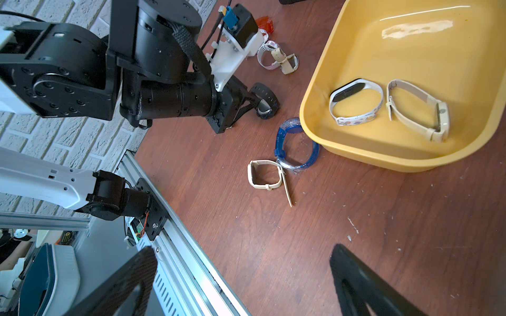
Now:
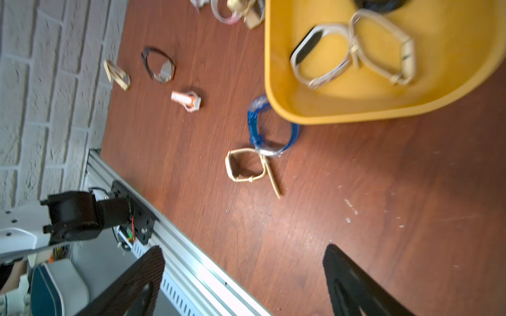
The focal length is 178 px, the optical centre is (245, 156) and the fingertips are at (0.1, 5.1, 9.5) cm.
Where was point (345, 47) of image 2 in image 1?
[378, 102]
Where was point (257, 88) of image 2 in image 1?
[282, 117]
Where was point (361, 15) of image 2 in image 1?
[397, 83]
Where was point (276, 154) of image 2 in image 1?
[293, 168]
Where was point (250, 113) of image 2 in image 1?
[281, 129]
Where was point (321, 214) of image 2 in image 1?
[325, 230]
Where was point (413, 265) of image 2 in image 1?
[410, 290]
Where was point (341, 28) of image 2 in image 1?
[380, 88]
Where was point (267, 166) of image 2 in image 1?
[283, 177]
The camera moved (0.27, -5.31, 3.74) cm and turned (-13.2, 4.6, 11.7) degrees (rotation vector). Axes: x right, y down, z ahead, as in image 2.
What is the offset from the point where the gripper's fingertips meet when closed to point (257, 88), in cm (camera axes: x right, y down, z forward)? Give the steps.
Same point in image 1: (282, 117)
Lens distortion: small
With the camera's turn undone = (282, 117) rotated by (13.2, -4.6, -11.7) degrees = (256, 66)
Shift in y = 66 − 88 = -22 px
Pixels from centre = 66 − 156 = -90 px
Depth = (focal length × move down − pixels from centre × move ahead) / shift = (178 × (-5.31) − (-90) × 3.74) / (-22) = (-945.18 − (-336.6)) / (-22) = -608.58 / (-22) = 27.7 cm
Right of the camera ≈ 1.8 cm
Down from the camera ≈ -9.8 cm
From the fingertips = (right, down, depth) − fingertips = (1.8, -9.8, 27.7) − (0.1, 5.1, 9.5) = (1.7, -14.9, 18.2) cm
Would closing now pinch that exact spot? no
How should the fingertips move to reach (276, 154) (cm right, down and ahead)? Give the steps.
Same point in image 1: (293, 168)
Lens distortion: small
With the camera's turn undone = (293, 168) rotated by (13.2, -4.6, -11.7) degrees = (276, 119)
Shift in y = 119 − 154 = -35 px
Pixels from centre = 119 − 156 = -37 px
Depth = (focal length × move down − pixels from centre × move ahead) / shift = (178 × (-5.31) − (-37) × 3.74) / (-35) = (-945.18 − (-138.38)) / (-35) = -806.8 / (-35) = 23.1 cm
Right of the camera = (x − centre x) × depth / focal length = (276 − 245) × 23.1 / 178 = 4.0 cm
Down from the camera = (y − centre y) × depth / focal length = (154 − 156) × 23.1 / 178 = -0.3 cm
From the fingertips = (right, down, depth) − fingertips = (4.0, -0.3, 23.1) − (0.1, 5.1, 9.5) = (3.9, -5.4, 13.6) cm
Would closing now pinch that exact spot? no
